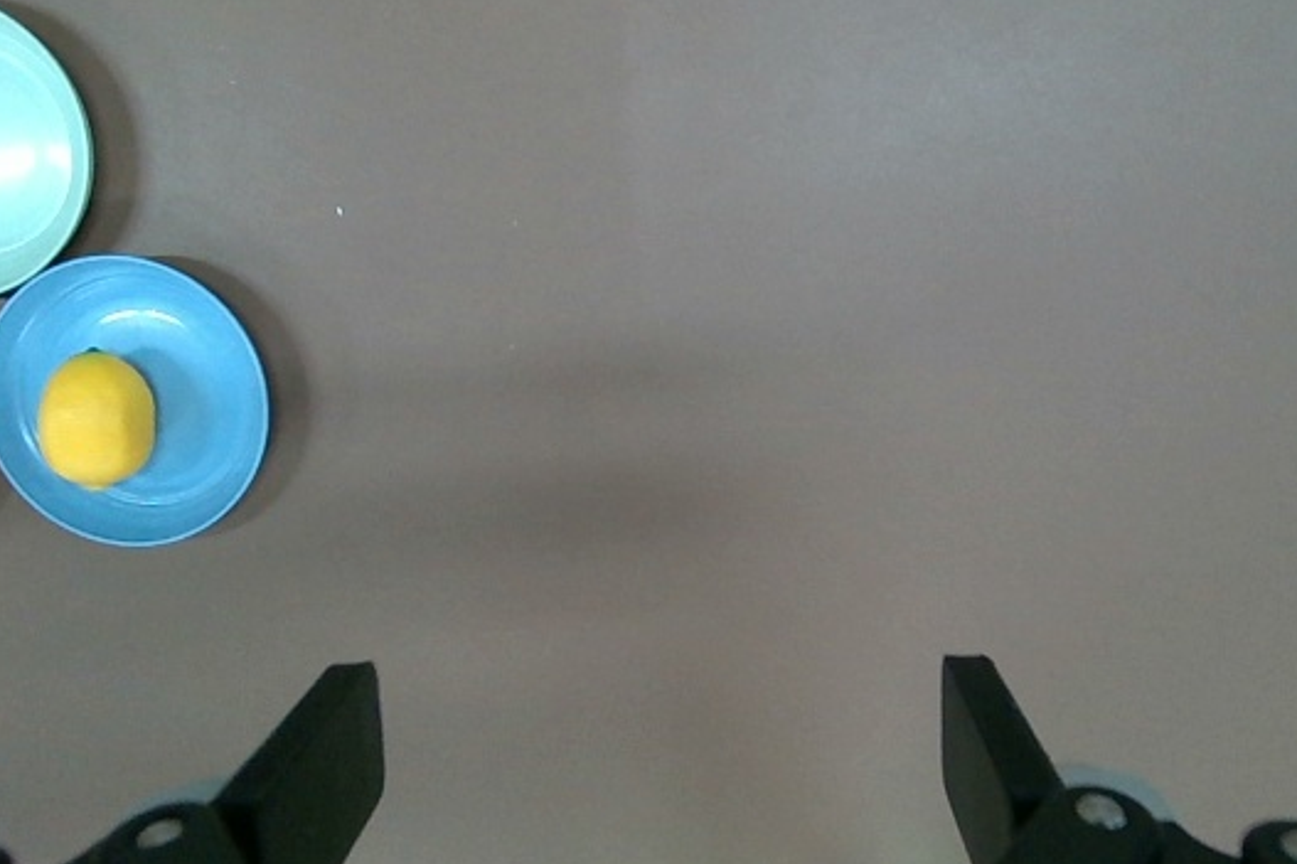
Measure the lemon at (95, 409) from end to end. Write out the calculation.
Physical span ≈ 8.9 cm
Endpoints: (95, 350), (95, 488)
Span in the image = 488 − 350 = 138 px
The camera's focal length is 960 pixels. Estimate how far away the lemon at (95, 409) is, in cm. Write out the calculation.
Distance = focal length × physical span / span in the image = 960 × 8.9 / 138 = 61.9 cm
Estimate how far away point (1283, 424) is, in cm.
62.2
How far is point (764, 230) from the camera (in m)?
0.620
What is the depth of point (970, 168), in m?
0.608
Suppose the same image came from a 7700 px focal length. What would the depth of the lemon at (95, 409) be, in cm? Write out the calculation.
Distance = focal length × physical span / span in the image = 7700 × 8.9 / 138 = 496.6 cm
